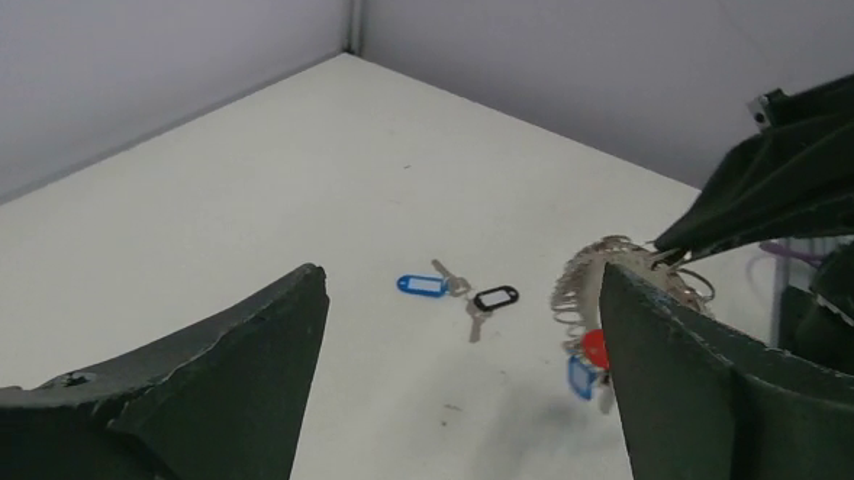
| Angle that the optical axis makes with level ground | 40 degrees |
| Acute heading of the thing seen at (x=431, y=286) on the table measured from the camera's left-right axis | 6 degrees |
